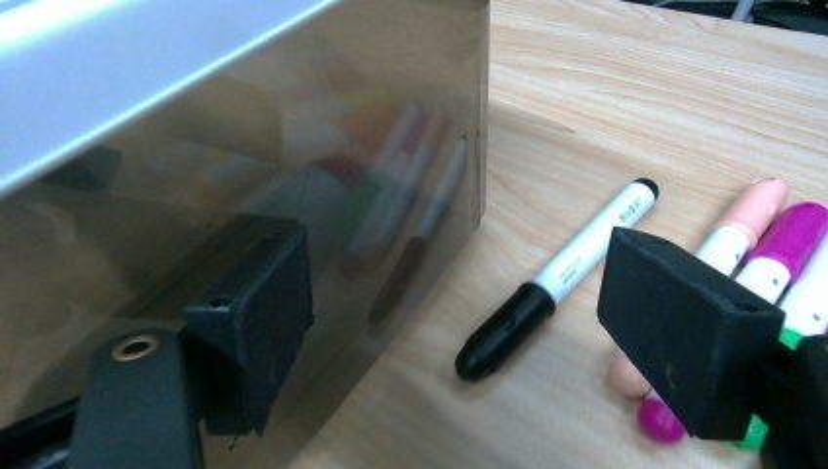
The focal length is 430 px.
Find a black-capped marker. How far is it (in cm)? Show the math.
Location: (528, 307)
Edges: (546, 268), (569, 292)
Size in the image = sqrt((569 - 546)^2 + (292 - 268)^2) = 33 px
Real size ≈ 1.3 cm
Distance = focal length * real size / size in the image = 430 * 1.3 / 33 = 16.9 cm
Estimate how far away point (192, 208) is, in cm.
7.5
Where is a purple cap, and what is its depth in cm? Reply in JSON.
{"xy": [789, 243], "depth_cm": 17.1}
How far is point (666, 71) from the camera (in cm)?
28.6
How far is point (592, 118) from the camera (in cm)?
26.0
